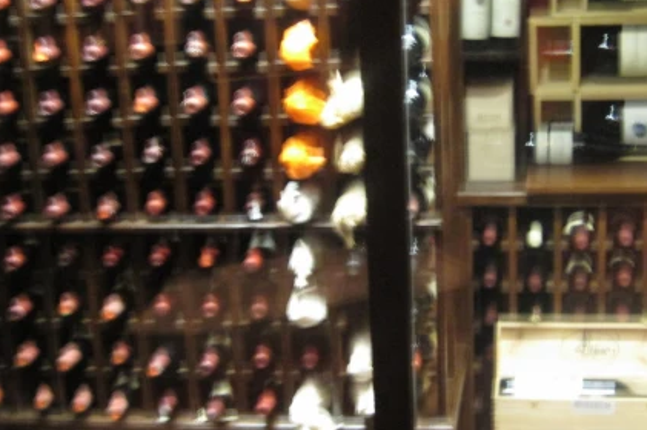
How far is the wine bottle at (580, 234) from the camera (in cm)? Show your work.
Edges: (579, 210), (579, 252)
True span ≈ 8.8 cm
Span in the image = 252 - 210 = 42 px
Focal length ≈ 990 px
Distance from the camera = focal length · true span / span in the image = 990 · 8.8 / 42 = 207.4 cm
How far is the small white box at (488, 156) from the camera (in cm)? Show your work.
Edges: (491, 128), (491, 183)
True span ≈ 11.5 cm
Span in the image = 183 - 128 = 55 px
Distance from the camera = focal length · true span / span in the image = 990 · 11.5 / 55 = 207.0 cm
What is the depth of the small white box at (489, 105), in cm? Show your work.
Edges: (488, 79), (488, 129)
True span ≈ 10.5 cm
Span in the image = 129 - 79 = 50 px
Distance from the camera = focal length · true span / span in the image = 990 · 10.5 / 50 = 207.9 cm
